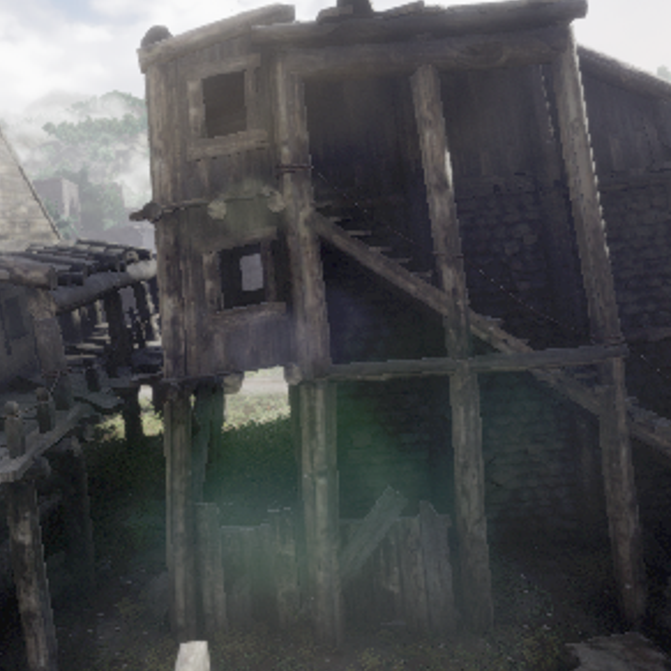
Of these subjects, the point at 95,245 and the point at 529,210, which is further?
the point at 95,245

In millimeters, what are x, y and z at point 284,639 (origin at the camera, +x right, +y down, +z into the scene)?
(-872, 4737, 12143)

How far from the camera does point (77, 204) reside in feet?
202

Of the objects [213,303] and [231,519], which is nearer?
[213,303]

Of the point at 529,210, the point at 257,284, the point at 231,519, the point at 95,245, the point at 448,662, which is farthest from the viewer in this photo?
the point at 257,284

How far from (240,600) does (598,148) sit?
10.3 m

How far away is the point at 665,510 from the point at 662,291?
4036 mm

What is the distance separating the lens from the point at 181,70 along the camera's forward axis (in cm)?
1145

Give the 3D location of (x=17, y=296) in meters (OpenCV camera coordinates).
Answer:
(-7.42, -0.95, 16.42)

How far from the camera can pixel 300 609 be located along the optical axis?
12076mm

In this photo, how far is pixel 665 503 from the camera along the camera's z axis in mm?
14686

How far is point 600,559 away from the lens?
13.9 m

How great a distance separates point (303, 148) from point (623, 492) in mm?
7335

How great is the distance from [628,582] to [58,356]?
32.8 feet

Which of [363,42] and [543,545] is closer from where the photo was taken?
[363,42]

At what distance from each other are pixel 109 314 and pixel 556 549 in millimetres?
10712

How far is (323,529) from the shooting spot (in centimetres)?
1189

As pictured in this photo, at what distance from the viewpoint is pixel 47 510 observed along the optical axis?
15.2 meters

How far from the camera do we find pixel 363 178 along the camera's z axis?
45.7ft

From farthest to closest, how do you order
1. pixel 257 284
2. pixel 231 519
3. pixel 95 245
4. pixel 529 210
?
pixel 257 284
pixel 95 245
pixel 231 519
pixel 529 210

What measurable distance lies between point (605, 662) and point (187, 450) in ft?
21.9

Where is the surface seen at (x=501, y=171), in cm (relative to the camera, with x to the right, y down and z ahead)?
(307, -316, 1411)

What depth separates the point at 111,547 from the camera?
13.7m
